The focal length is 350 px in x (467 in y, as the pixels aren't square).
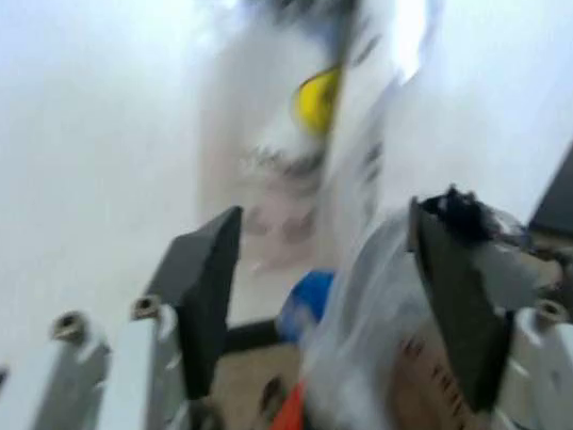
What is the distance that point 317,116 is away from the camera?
390mm

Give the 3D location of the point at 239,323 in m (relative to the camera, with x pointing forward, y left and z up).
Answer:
(0.574, 0.078, -0.136)

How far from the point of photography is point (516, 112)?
532mm

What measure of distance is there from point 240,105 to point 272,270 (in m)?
0.190

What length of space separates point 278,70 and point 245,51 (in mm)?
37

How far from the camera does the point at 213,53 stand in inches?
13.56

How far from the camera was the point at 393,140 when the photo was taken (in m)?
0.485

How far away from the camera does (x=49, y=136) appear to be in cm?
35.3

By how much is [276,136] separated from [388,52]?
13.8 cm

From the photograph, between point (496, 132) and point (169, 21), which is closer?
point (169, 21)

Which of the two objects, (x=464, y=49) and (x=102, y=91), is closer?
(x=102, y=91)

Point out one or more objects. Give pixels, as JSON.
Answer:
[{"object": "garbage bag", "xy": [374, 335]}]

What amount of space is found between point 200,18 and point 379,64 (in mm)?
170

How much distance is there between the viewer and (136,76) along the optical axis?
1.147 feet

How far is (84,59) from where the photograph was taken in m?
0.330

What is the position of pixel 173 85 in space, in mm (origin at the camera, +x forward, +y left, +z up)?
(364, 117, 100)

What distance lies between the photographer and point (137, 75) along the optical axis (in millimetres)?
349
